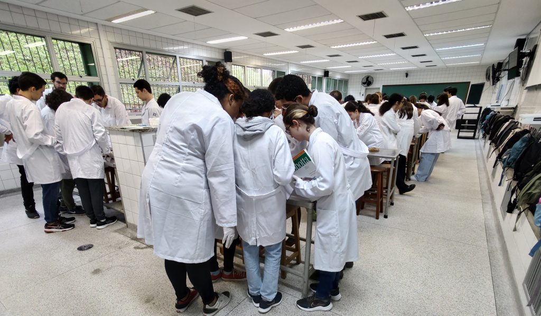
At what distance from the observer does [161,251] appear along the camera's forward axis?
1268mm

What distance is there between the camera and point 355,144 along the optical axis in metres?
1.98

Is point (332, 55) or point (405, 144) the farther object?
point (332, 55)

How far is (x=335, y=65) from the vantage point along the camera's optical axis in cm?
1170

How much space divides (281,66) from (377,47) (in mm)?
4121

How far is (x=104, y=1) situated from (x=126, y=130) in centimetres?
313

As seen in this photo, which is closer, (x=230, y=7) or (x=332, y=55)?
(x=230, y=7)

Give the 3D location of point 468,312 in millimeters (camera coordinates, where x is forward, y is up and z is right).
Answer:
(1495, -966, 1237)

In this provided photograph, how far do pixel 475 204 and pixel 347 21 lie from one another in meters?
4.07

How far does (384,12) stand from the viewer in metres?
4.50

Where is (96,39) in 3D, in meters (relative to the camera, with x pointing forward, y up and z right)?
(4.91, 2.44, -3.56)

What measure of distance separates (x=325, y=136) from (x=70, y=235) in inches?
110

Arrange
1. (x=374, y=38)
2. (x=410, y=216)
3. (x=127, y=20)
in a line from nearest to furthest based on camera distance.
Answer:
1. (x=410, y=216)
2. (x=127, y=20)
3. (x=374, y=38)

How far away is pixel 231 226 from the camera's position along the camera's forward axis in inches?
48.3

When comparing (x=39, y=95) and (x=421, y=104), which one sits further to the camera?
(x=421, y=104)

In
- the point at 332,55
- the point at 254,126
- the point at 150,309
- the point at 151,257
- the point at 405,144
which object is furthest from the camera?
the point at 332,55

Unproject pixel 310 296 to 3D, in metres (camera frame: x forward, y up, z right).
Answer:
(1.57, -0.91, 0.26)

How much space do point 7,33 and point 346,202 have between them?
5.79m

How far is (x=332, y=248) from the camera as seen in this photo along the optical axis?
4.52 feet

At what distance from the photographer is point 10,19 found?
3.80 meters

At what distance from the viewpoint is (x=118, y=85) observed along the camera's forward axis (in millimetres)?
5309

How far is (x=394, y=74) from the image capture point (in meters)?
14.5

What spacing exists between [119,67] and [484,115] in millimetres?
10330
